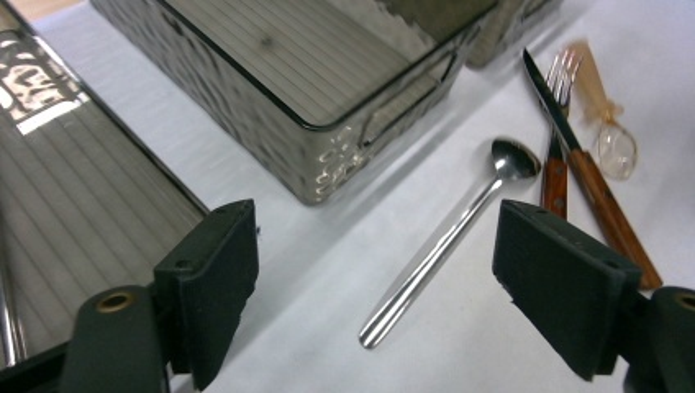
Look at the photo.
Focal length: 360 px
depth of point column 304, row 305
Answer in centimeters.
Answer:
It's roughly 18.9 cm from the lens.
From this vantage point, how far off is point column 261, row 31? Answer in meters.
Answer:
It's roughly 0.281 m from the lens.
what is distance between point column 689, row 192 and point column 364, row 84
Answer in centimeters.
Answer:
The distance is about 24.7 cm.
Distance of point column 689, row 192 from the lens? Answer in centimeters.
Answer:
25.4 cm.
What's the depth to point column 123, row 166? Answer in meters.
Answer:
Around 0.211 m.
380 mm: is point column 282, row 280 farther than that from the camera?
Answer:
No
